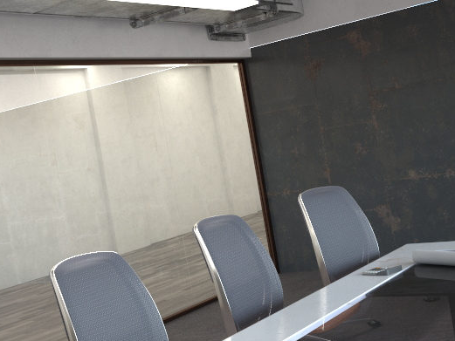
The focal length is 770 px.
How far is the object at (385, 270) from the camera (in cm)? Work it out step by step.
Opposite edges: (363, 273), (402, 269)
Physical size ~ 19.8 cm
Size in the image = sqrt((402 - 363)**2 + (273 - 269)**2) = 39 px
Distance from the camera = focal length * physical size / size in the image = 770 * 19.8 / 39 = 390.9 cm
